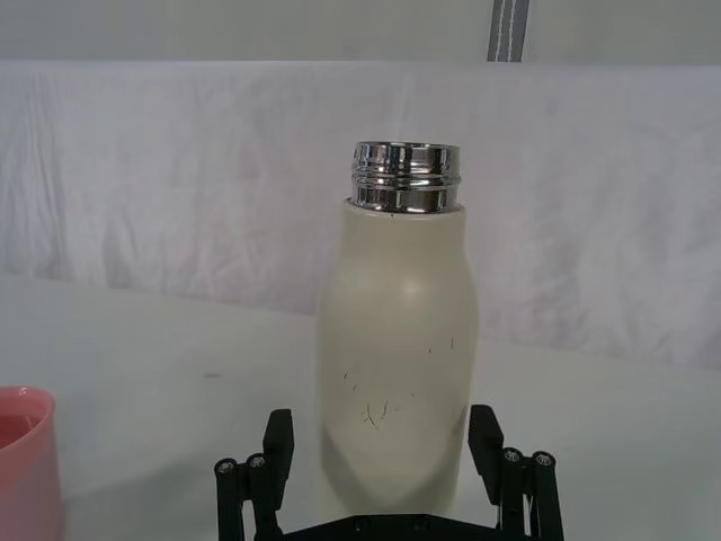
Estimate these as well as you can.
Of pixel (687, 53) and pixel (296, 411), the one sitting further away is pixel (687, 53).
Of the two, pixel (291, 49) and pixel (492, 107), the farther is pixel (291, 49).
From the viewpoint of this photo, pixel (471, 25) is 0.669 m away.
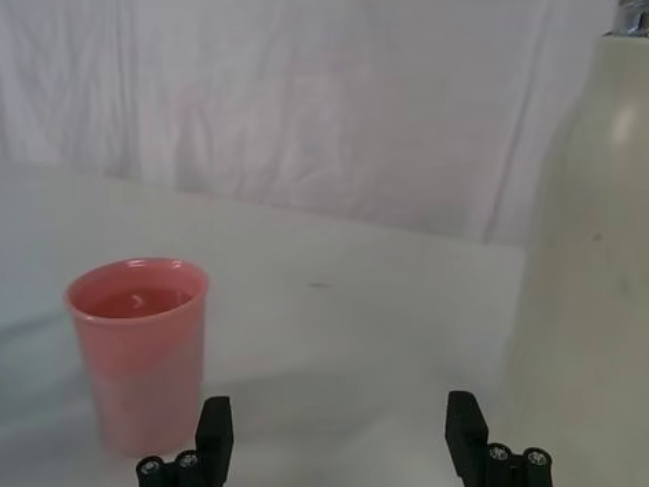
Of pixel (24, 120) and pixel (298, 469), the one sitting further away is pixel (24, 120).
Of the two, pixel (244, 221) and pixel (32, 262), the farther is pixel (244, 221).
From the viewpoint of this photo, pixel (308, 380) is 0.334 m away.
